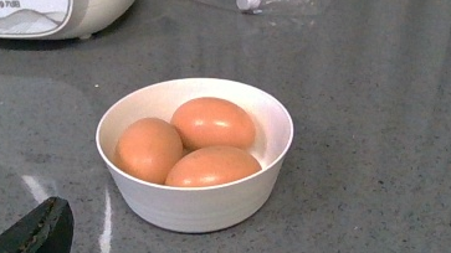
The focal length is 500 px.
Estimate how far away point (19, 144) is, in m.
0.37
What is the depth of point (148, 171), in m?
0.29
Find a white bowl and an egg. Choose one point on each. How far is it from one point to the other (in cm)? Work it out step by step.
White bowl: pixel (220, 206), depth ≈ 27.0 cm
Egg: pixel (215, 165), depth ≈ 27.8 cm
Difference in the image plane ≈ 2.2 cm
Depth difference = 27.8 - 27.0 = 0.8 cm
Distance = √(difference in the image plane² + depth difference²) = √(2.2² + 0.8²) = 2.3 cm
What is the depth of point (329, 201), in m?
0.31
